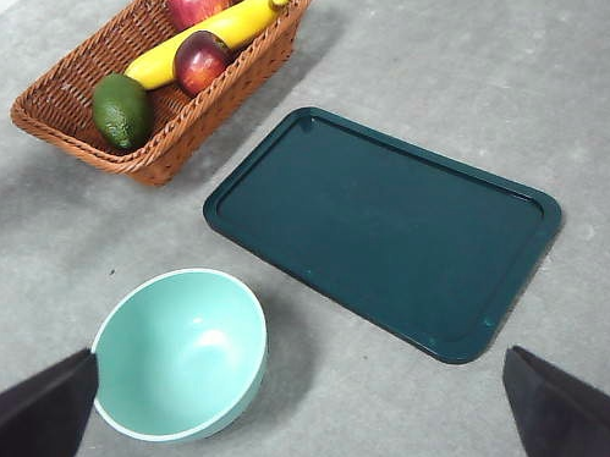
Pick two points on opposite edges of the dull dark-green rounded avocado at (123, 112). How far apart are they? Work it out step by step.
Actual span: about 5.6 cm
Edges: (92, 112), (153, 112)
Apparent span = 153 - 92 = 61 px
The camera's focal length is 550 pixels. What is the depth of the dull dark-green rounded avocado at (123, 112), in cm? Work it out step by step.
Depth = focal length * actual span / apparent span = 550 * 5.6 / 61 = 50.5 cm
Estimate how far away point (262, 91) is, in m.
0.580
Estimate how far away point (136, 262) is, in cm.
47.8
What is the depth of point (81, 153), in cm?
48.6
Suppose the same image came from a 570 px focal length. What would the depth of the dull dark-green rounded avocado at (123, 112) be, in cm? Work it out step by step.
Depth = focal length * actual span / apparent span = 570 * 5.6 / 61 = 52.3 cm
